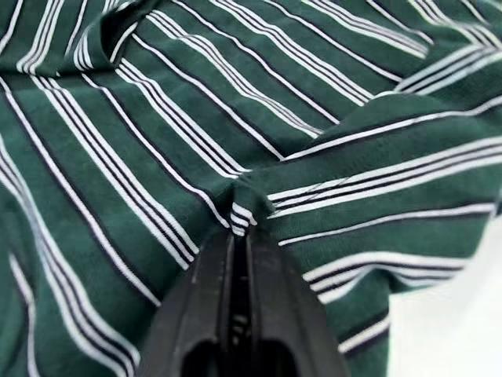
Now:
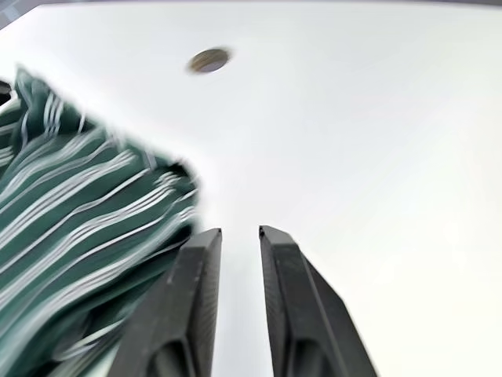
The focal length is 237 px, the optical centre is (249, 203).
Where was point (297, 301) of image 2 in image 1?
on the gripper
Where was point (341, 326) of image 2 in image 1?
on the gripper
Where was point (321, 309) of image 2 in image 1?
on the gripper
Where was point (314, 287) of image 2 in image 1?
on the gripper
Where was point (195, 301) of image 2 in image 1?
on the gripper
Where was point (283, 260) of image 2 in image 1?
on the gripper
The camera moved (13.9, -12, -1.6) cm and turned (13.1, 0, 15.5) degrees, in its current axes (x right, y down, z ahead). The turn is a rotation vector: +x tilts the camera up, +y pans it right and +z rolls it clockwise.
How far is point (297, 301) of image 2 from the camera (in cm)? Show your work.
Match in image 1: it moves with the camera, so can't triangulate
Estimated depth ≈ 6.0 cm
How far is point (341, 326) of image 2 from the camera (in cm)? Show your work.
Match in image 1: it moves with the camera, so can't triangulate
Estimated depth ≈ 5.8 cm
